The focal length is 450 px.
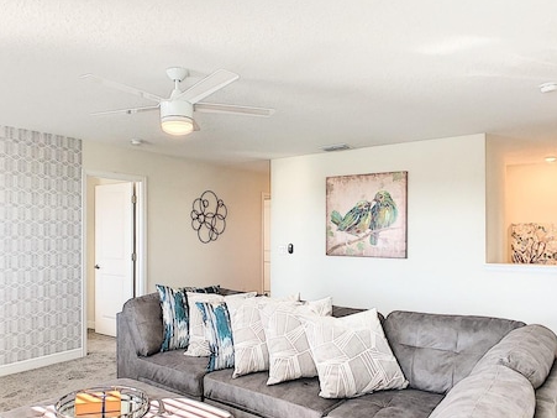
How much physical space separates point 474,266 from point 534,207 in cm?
289

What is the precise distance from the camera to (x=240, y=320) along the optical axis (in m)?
2.90

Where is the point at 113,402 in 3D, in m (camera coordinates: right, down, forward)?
(-0.85, 0.99, 2.18)

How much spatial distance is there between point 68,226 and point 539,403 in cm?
431

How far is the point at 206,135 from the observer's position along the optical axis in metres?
4.74

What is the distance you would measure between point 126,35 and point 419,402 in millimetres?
2449

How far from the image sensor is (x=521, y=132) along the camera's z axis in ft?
16.0

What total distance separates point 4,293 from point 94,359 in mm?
1159

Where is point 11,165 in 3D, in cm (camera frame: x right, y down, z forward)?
(-254, -42, 413)

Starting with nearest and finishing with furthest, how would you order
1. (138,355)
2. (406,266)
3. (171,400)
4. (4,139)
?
(171,400), (138,355), (4,139), (406,266)

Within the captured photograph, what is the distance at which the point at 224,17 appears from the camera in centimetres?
226

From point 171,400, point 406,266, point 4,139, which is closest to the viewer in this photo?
point 171,400

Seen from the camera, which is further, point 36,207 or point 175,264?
point 175,264

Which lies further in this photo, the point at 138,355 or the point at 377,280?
the point at 377,280

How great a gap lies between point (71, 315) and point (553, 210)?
6.66 m

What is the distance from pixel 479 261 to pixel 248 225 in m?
3.57

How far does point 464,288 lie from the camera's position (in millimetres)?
4864

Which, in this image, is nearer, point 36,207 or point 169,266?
point 36,207

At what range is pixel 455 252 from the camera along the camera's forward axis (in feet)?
16.2

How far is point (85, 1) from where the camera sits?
6.75 ft

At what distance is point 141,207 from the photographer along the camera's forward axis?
213 inches

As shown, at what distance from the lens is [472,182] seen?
16.0 feet

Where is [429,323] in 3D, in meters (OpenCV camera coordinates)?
(0.89, 0.69, 2.76)
